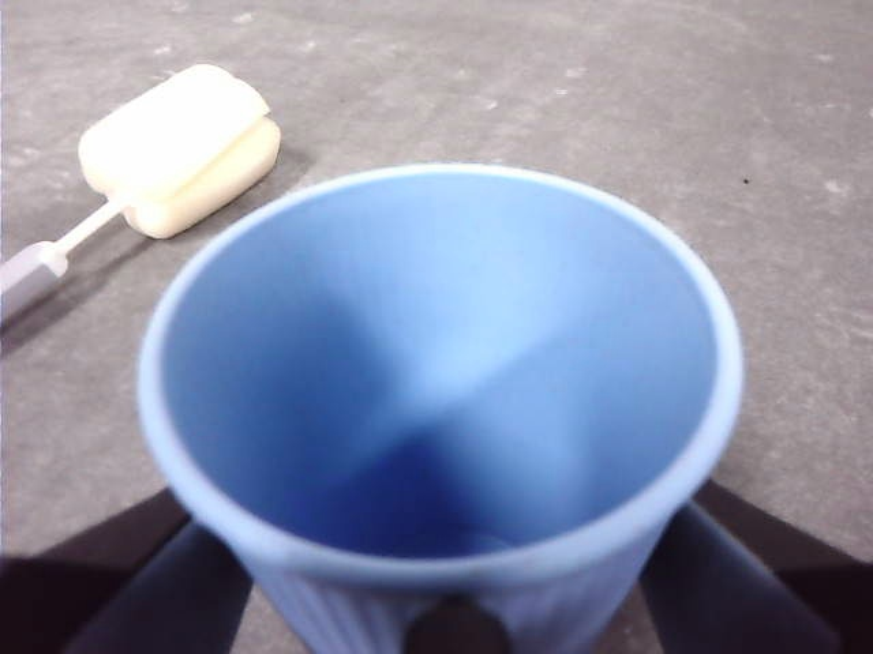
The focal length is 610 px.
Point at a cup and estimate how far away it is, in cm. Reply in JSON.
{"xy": [438, 382], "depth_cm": 13.8}
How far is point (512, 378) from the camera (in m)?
0.133
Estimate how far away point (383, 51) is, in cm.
40.6
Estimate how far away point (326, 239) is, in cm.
11.3
